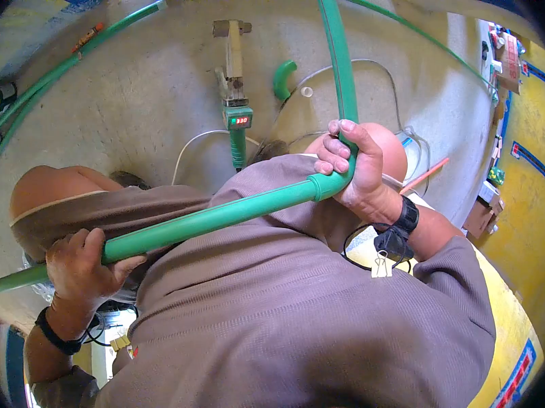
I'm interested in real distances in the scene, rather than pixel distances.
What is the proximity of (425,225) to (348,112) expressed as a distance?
0.203 m

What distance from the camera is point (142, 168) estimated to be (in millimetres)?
467

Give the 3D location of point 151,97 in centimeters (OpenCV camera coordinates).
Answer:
(-27.9, -24.9, 38.3)

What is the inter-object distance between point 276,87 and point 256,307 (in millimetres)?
499

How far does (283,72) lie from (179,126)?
11.49 inches

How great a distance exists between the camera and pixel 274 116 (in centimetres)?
53.1

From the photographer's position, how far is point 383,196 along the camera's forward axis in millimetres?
251

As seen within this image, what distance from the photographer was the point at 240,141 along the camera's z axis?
44.4cm

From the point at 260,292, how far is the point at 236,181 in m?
0.217

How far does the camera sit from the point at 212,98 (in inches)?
17.77

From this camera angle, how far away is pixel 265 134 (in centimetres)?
55.4

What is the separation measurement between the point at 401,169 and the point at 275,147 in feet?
1.141

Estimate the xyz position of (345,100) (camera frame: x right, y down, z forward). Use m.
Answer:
(0.090, -0.126, 0.224)

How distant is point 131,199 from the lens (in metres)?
0.255

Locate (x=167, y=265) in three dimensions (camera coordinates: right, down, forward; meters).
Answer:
(-0.138, 0.082, 0.243)

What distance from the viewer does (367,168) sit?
0.233m

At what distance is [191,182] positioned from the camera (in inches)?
21.89
